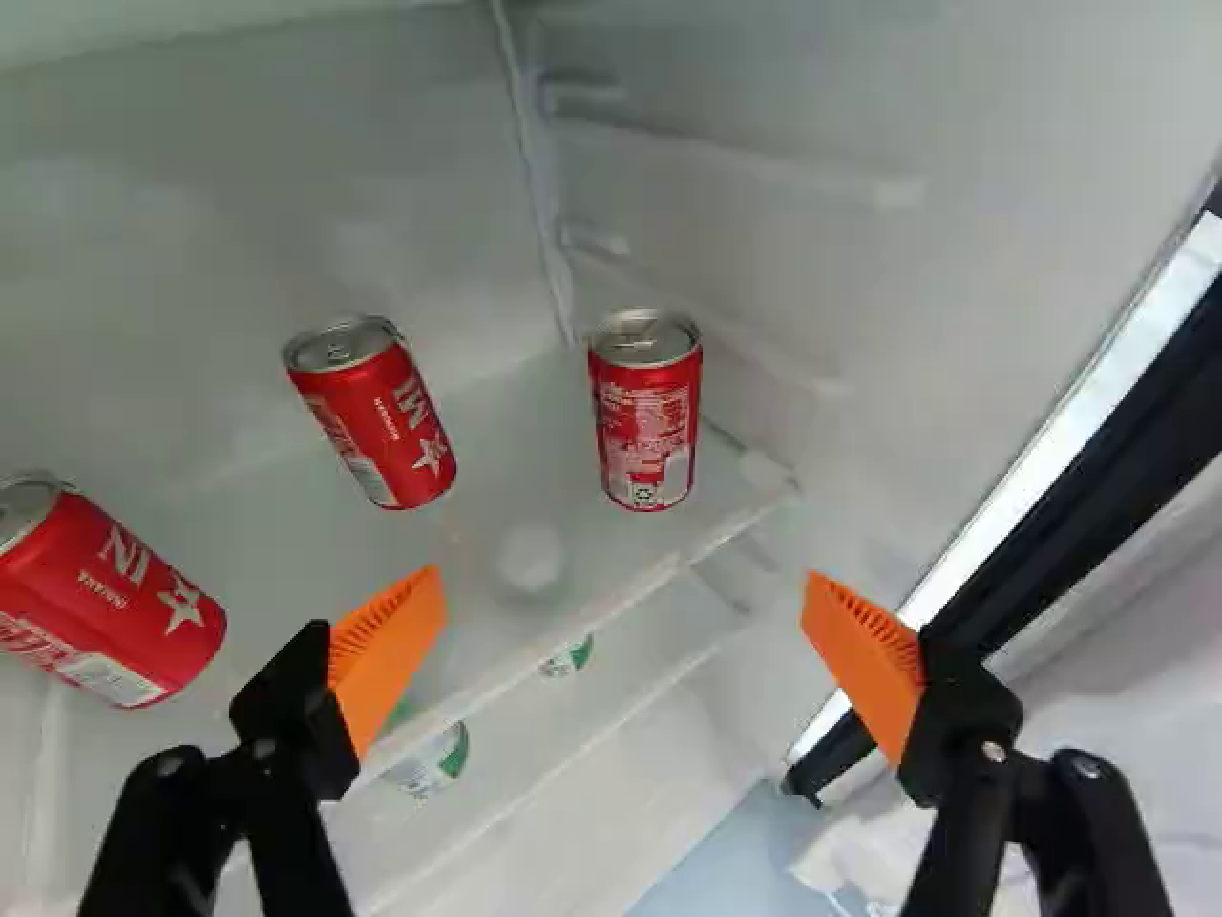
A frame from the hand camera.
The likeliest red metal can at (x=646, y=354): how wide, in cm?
About 5.2 cm across.

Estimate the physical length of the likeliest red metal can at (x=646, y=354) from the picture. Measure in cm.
Around 11.0 cm long.

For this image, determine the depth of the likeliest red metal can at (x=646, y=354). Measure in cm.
About 20.9 cm from the camera.

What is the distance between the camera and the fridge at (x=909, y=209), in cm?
Depth: 16.7 cm.

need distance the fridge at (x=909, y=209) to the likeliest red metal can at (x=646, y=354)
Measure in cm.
My estimate is 11.4 cm.

